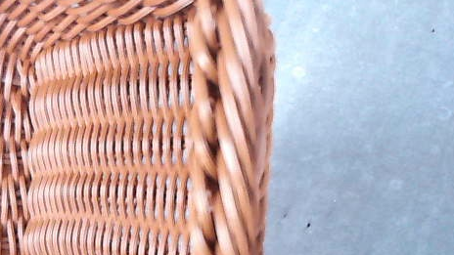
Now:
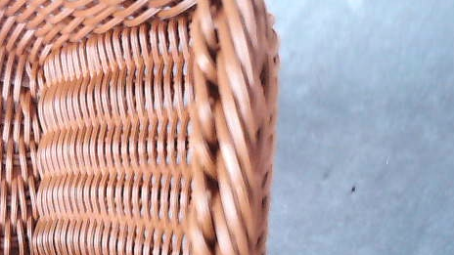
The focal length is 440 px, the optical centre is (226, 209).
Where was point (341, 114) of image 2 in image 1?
[295, 164]
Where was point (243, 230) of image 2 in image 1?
moved
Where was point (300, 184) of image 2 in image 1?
hidden
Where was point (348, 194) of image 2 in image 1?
[305, 230]
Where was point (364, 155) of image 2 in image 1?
[315, 196]
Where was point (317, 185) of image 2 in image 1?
[278, 223]
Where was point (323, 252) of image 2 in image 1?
out of view
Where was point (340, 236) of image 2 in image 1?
out of view
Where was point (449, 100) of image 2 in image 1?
[380, 148]
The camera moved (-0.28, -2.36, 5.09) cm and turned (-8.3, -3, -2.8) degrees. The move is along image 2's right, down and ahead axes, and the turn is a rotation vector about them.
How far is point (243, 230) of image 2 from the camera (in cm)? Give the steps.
Same point in image 1: it moved, so can't triangulate
Estimated depth ≈ 8.9 cm
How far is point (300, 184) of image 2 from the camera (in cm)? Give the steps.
Same point in image 1: hidden, so can't triangulate
Estimated depth ≈ 36.2 cm
